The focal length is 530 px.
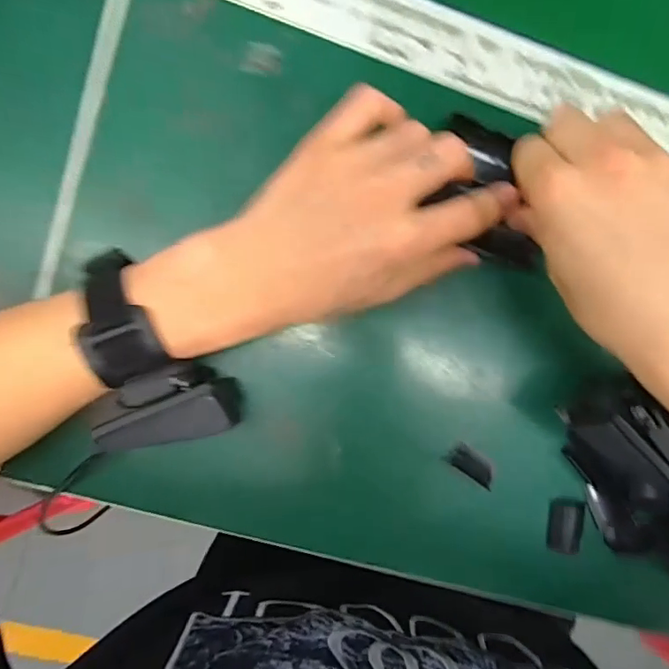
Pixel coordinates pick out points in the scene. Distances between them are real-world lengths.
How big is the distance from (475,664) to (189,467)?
20.3 cm

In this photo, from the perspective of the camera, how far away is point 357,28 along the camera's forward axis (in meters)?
0.32

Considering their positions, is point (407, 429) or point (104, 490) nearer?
point (104, 490)

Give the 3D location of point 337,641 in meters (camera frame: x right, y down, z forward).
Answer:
(0.002, 0.162, 0.266)

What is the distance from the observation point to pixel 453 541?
34.5 centimetres

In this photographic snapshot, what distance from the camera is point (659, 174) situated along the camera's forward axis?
22.0 cm

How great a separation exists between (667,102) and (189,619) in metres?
0.42

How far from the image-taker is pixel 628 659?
46.4cm

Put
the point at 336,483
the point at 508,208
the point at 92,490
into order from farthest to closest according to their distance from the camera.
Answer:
the point at 336,483 > the point at 92,490 > the point at 508,208

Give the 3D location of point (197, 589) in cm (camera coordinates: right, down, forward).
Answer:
(-9.0, 17.3, 35.6)

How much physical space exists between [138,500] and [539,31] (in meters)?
0.48

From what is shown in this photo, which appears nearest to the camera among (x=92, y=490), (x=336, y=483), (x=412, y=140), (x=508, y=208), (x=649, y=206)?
(x=649, y=206)

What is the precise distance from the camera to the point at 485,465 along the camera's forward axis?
0.32 metres

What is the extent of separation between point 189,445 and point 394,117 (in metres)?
0.22

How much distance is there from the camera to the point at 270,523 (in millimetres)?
348

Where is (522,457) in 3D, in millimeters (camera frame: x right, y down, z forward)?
(127, 84, 334)

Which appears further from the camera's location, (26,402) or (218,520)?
(218,520)

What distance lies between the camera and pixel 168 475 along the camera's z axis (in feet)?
1.09

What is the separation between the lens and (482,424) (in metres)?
0.35

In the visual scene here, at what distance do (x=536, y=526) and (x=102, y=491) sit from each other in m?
0.27

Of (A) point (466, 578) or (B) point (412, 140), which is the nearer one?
(B) point (412, 140)

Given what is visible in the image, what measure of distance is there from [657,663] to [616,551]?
0.828 feet

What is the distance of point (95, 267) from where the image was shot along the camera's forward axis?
0.28 meters
